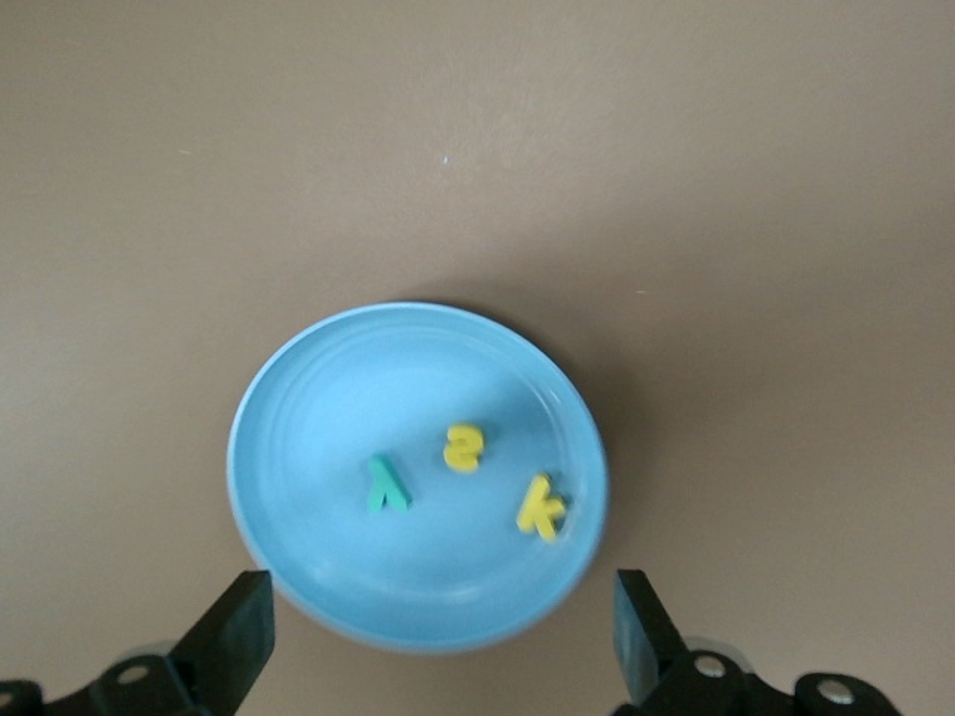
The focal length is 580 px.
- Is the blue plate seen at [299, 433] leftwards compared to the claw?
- yes
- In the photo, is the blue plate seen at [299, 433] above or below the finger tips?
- above
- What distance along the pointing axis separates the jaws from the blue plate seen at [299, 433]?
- about 6.0 inches
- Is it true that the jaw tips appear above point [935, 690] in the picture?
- yes
